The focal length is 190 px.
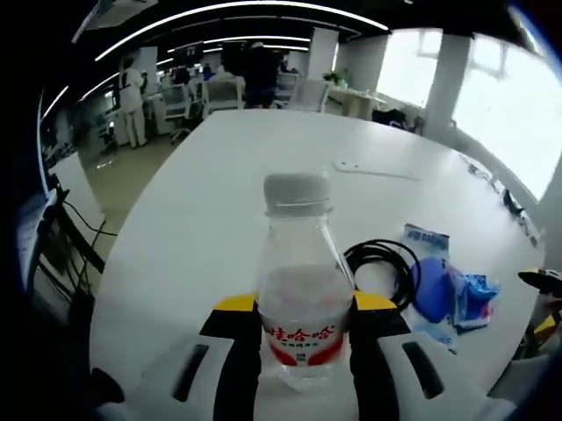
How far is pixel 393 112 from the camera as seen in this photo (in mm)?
2064

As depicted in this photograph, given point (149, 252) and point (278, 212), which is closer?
point (278, 212)

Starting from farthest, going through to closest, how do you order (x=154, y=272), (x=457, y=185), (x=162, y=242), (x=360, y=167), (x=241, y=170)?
(x=457, y=185) > (x=360, y=167) > (x=241, y=170) > (x=162, y=242) > (x=154, y=272)

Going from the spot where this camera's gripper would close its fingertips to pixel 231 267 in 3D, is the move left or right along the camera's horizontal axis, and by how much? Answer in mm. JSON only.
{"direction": "left", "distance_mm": 84}

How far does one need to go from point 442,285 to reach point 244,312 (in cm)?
28.4

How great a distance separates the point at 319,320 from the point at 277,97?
2.283 metres

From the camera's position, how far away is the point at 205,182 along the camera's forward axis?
1.102 feet

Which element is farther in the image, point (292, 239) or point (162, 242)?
point (162, 242)

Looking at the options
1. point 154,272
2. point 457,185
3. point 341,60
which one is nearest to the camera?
point 154,272

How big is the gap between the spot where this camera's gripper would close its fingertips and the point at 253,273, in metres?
0.110

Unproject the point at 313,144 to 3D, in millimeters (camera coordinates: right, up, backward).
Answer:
(43, 209, -523)

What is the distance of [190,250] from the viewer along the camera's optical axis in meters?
0.225

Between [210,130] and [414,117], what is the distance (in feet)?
8.932

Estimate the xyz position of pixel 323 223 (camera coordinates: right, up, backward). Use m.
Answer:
(0.011, -0.004, -0.083)

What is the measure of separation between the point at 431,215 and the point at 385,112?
2.447m

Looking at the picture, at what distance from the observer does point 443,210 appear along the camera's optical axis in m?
0.372

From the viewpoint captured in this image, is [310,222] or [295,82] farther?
[295,82]

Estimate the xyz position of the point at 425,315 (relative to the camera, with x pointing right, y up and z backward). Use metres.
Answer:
(0.167, -0.133, -0.178)

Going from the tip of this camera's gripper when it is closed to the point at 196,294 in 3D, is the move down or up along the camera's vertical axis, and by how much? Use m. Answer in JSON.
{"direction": "down", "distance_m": 0.044}

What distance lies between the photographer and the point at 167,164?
37.8 cm

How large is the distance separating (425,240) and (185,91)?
9.306 feet

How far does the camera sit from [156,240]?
0.224 metres

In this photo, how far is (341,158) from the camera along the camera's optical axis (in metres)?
0.476

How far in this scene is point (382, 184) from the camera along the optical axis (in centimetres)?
40.7

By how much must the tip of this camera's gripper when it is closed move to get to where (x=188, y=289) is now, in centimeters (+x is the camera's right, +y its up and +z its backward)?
(-13.3, -4.1, -6.0)

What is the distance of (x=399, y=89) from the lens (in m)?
2.648

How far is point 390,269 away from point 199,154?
492 mm
